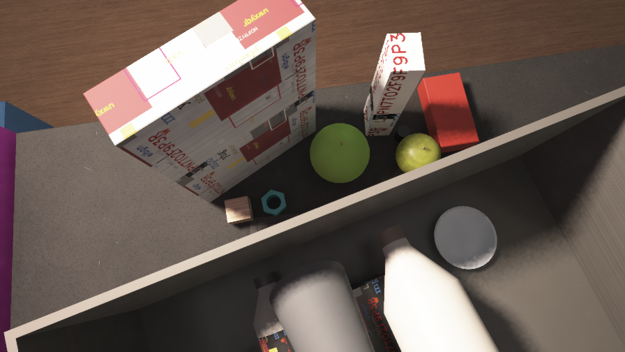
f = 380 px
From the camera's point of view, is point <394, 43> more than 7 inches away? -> yes
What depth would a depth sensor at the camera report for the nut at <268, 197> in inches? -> about 21.1 inches
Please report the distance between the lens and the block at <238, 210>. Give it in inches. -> about 20.5 inches
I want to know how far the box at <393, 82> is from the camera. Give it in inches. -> about 16.0 inches
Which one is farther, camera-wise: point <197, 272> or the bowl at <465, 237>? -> the bowl at <465, 237>
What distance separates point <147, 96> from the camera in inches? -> about 11.8 inches
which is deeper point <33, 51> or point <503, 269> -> point <33, 51>
